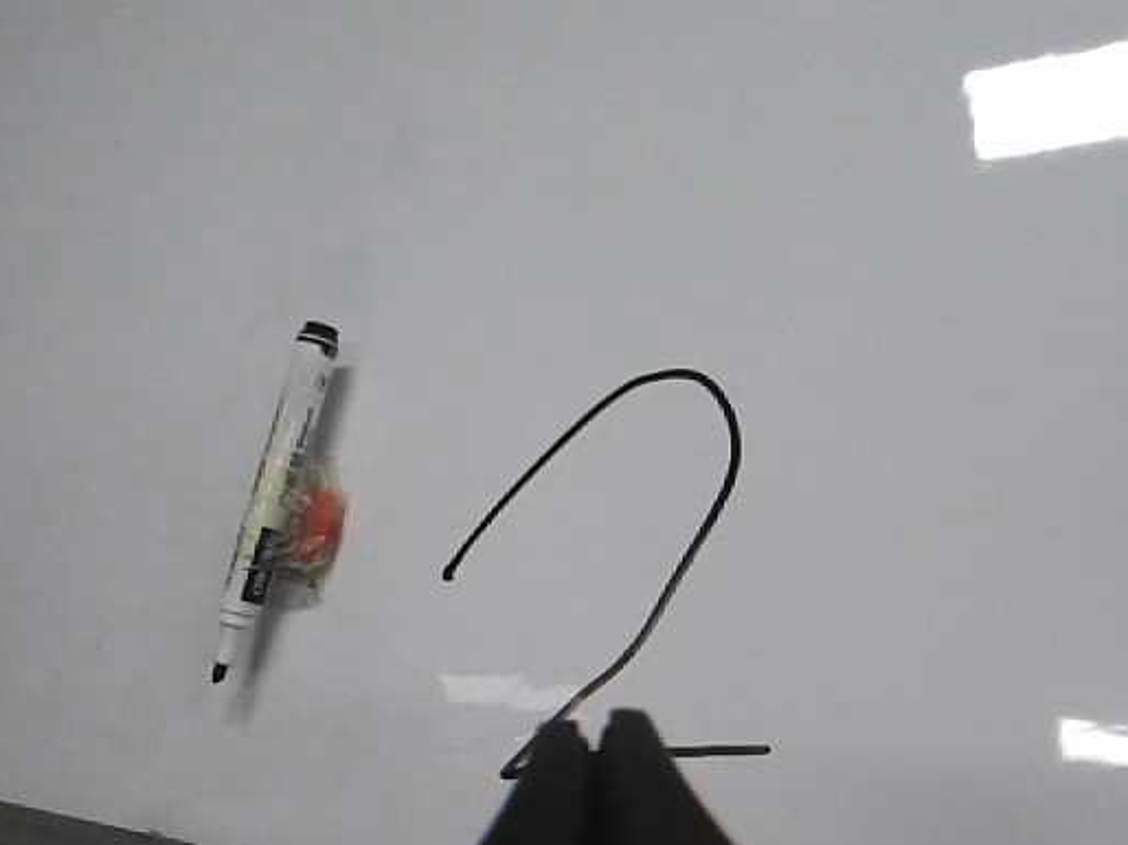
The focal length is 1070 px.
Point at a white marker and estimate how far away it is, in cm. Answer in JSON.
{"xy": [317, 345], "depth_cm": 39.8}
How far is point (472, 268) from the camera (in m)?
0.406
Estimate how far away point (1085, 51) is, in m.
0.315
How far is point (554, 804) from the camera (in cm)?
9.2
